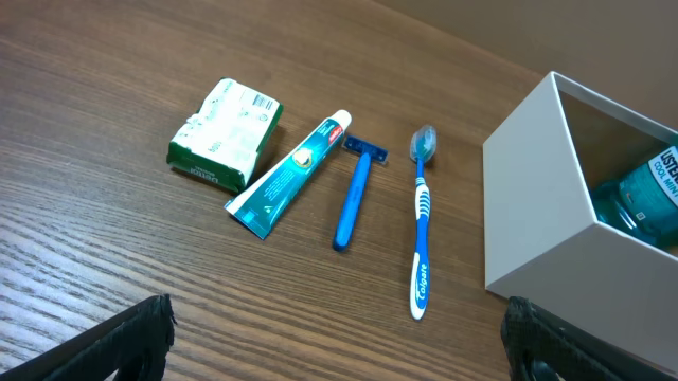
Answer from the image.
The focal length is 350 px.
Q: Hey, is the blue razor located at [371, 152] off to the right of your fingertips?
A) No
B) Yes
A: B) Yes
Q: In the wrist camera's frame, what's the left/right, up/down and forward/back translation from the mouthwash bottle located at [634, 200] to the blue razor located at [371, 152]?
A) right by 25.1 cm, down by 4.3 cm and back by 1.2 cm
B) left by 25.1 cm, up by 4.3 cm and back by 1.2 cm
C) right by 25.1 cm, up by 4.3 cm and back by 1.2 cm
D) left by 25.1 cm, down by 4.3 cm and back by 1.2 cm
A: B) left by 25.1 cm, up by 4.3 cm and back by 1.2 cm
